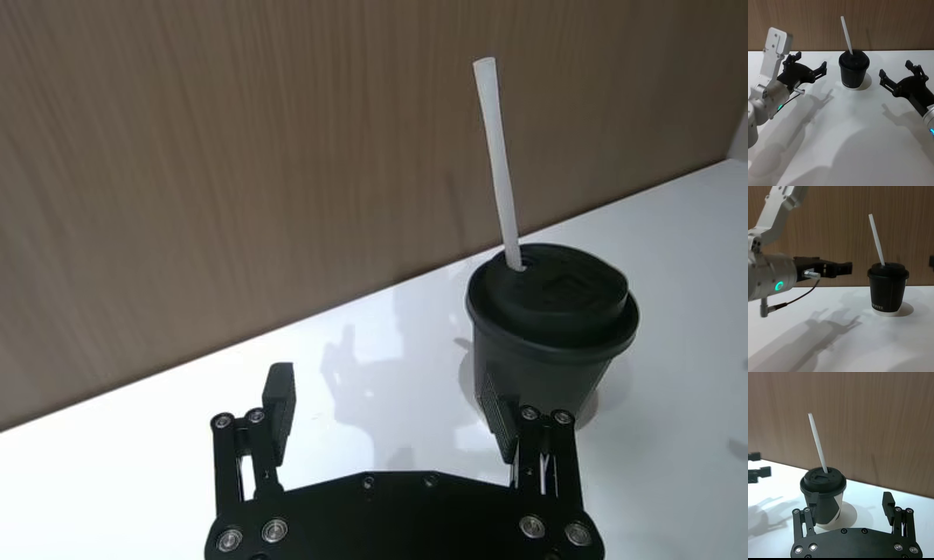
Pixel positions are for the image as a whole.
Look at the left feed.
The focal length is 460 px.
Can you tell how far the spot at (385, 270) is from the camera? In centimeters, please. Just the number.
41.5
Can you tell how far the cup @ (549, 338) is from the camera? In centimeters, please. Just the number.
22.1
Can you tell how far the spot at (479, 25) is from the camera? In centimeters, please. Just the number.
32.7
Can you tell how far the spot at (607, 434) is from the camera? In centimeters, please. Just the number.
29.4
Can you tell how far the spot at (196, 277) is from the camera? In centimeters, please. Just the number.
31.8
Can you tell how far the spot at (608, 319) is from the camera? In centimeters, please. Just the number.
22.2
